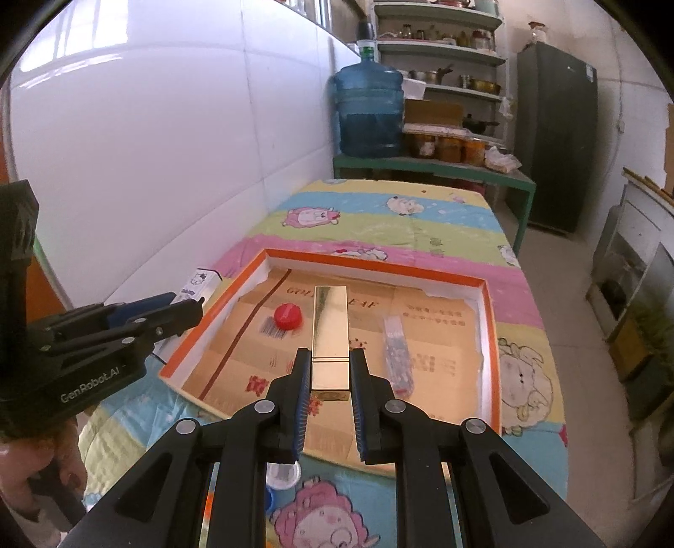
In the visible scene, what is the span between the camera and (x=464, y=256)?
37.1cm

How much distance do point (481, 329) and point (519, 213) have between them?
201.2 cm

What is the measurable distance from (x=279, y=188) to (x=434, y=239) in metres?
0.388

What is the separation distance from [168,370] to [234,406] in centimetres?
7.7

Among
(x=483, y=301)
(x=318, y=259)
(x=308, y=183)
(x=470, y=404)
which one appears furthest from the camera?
(x=308, y=183)

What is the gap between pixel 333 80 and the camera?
2.565 ft

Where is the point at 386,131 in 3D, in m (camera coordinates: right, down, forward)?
(0.207, -0.604, 0.853)

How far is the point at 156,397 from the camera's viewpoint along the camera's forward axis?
21.4 cm

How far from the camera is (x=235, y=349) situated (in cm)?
26.0

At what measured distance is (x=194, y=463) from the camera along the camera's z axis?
0.179ft

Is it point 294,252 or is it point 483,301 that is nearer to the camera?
point 483,301

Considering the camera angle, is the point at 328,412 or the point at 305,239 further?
the point at 305,239

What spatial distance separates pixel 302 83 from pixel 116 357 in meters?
0.797

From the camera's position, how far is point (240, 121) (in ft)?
1.322

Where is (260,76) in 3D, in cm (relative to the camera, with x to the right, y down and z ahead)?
(-15.5, -45.9, 40.8)

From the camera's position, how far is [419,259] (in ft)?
1.215

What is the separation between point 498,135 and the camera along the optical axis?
56.01 inches

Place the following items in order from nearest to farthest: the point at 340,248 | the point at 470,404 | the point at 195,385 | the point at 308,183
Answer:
the point at 470,404, the point at 195,385, the point at 340,248, the point at 308,183

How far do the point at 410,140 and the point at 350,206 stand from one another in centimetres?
59.2

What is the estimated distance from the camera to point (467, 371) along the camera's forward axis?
0.218 m

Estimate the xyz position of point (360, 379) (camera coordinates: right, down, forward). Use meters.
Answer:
(0.011, 0.034, 0.094)

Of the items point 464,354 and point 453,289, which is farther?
point 453,289

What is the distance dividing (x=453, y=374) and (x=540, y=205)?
6.557 feet
